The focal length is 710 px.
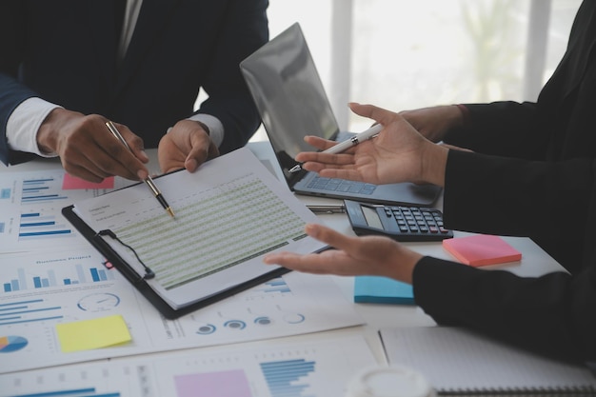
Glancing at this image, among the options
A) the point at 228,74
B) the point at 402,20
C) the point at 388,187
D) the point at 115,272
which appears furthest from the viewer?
the point at 402,20

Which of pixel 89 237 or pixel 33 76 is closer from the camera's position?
pixel 89 237

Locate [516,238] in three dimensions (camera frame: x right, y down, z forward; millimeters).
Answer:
(397, 73, 1288)

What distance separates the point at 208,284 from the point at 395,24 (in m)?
2.21

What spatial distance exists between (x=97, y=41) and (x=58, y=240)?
61 centimetres

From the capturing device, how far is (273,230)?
1.24 metres

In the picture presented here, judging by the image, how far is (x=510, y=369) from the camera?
2.96 ft

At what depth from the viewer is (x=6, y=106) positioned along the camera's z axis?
4.92ft

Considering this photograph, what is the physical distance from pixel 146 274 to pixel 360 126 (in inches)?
89.7

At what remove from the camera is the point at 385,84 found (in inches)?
124

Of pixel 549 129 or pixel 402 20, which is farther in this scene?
pixel 402 20

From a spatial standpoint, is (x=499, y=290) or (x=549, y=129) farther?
(x=549, y=129)

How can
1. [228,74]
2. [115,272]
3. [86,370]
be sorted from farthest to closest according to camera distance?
[228,74] > [115,272] > [86,370]

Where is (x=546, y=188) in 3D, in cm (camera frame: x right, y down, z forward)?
(41, -2, 118)

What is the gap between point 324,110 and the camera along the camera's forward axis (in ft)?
5.66

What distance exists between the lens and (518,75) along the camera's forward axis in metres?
3.22

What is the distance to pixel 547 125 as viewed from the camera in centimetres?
157

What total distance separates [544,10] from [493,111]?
174 cm

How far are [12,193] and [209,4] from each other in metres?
0.65

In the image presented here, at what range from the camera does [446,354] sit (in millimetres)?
932

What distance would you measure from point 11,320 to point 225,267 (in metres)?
0.32

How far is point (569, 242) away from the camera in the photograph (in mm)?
1382

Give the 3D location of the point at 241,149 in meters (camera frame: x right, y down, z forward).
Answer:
(-0.11, -0.10, 1.40)
